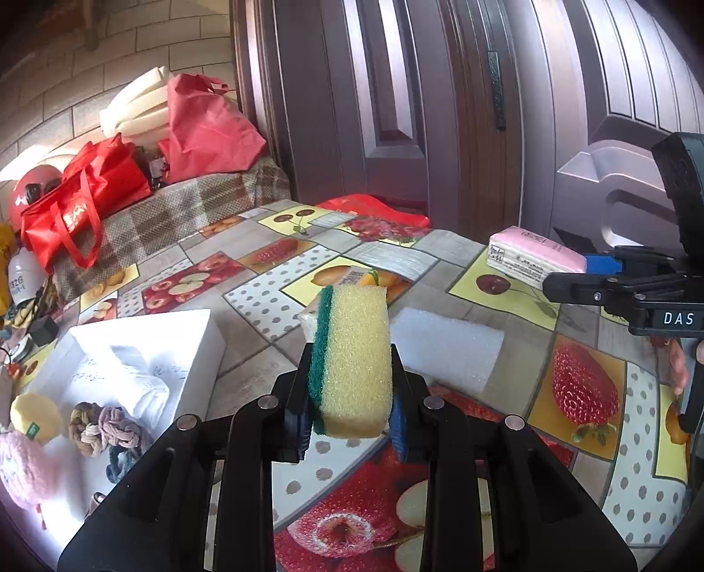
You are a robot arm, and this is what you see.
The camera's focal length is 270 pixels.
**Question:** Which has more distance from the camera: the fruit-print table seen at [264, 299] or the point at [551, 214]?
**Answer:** The point at [551, 214]

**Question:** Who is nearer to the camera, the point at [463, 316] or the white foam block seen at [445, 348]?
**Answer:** The white foam block seen at [445, 348]

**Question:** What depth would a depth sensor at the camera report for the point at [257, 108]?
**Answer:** 27.6 inches

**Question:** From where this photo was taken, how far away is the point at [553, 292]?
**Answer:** 5.2 inches

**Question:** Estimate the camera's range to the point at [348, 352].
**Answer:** 3.8 inches

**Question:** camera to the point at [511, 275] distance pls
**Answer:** 6.3 inches

